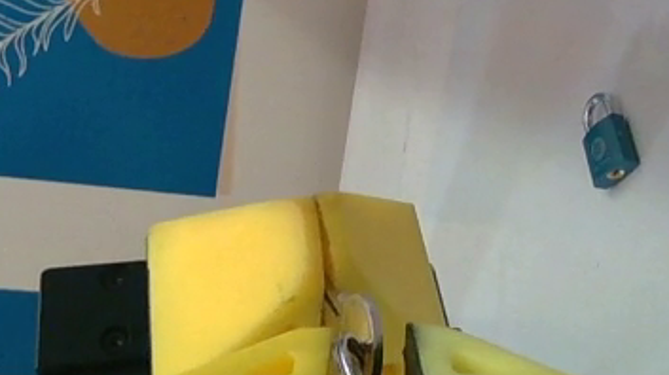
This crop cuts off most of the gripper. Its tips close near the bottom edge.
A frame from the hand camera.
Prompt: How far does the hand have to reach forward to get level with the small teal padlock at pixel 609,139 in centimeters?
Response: 21.2 centimetres

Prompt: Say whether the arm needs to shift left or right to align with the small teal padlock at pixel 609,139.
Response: right

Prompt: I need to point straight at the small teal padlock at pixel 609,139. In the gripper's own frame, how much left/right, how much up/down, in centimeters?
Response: 10.3 centimetres right, 8.9 centimetres down

